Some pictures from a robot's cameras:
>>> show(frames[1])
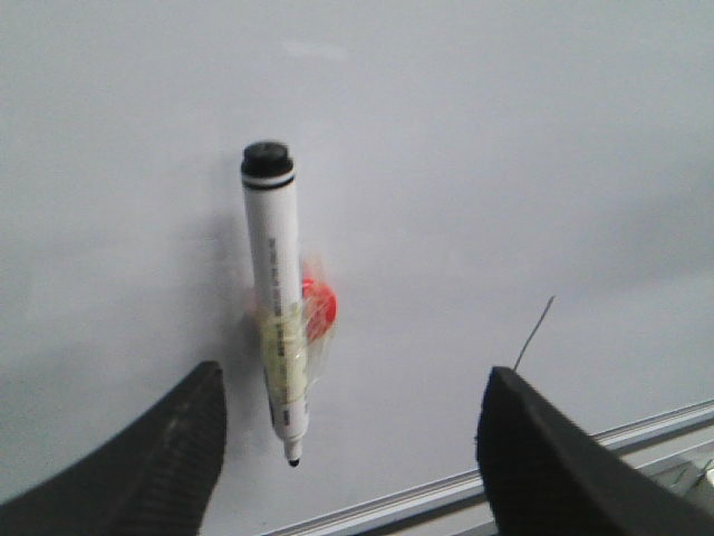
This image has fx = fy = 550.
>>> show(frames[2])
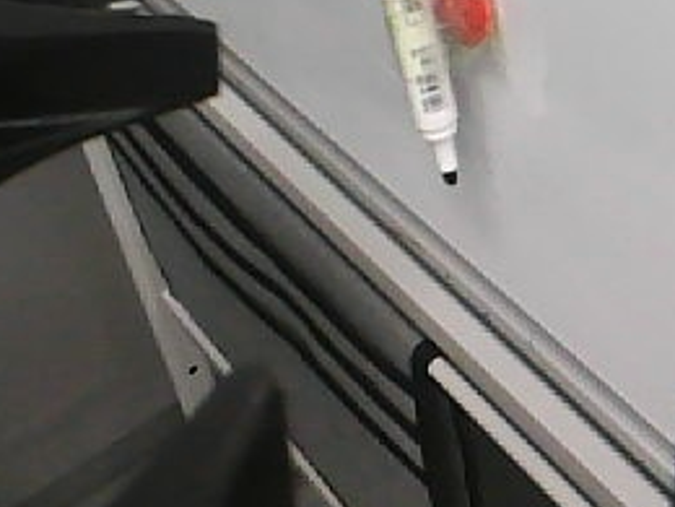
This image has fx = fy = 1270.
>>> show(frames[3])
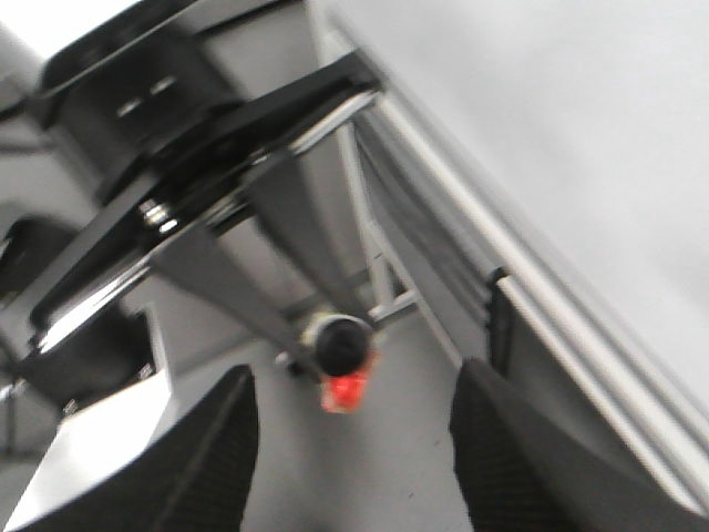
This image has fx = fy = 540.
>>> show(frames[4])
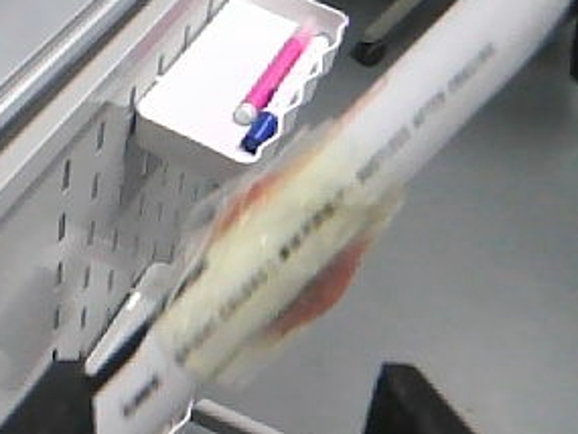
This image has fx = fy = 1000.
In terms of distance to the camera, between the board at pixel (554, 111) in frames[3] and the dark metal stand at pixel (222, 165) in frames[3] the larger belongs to the board.
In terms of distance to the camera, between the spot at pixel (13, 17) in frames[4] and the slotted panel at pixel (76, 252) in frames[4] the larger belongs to the slotted panel at pixel (76, 252) in frames[4].
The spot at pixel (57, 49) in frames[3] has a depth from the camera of 135 millimetres.
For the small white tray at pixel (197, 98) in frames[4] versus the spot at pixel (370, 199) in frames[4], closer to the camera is the spot at pixel (370, 199) in frames[4].
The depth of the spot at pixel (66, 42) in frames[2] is 297 millimetres.
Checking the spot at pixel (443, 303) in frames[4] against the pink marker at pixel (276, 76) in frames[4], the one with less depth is the pink marker at pixel (276, 76) in frames[4].
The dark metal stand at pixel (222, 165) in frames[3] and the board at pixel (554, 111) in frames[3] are 213 millimetres apart.
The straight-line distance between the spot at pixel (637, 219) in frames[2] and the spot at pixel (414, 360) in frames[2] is 248 millimetres.
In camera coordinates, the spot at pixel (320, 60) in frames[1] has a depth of 160 millimetres.
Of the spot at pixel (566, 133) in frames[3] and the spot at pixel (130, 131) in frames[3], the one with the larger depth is the spot at pixel (566, 133) in frames[3].
